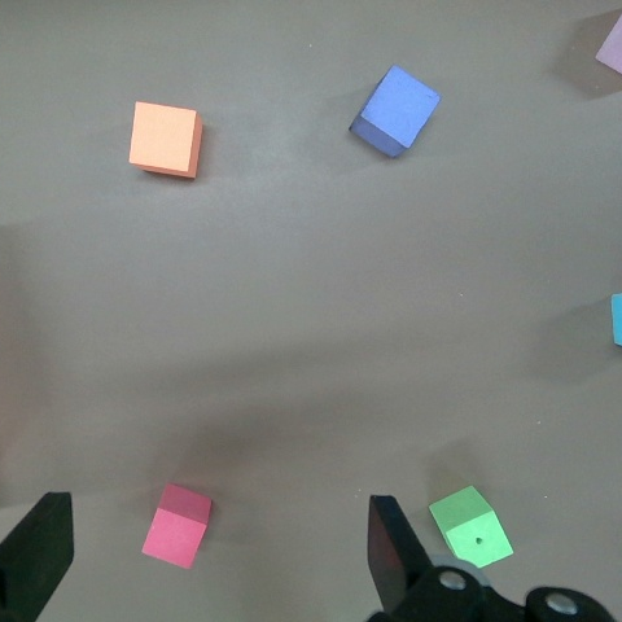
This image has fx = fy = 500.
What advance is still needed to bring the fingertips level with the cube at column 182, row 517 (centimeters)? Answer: 38.2 centimeters
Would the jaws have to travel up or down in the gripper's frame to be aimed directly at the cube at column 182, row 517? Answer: down
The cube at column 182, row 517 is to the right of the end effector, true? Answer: no
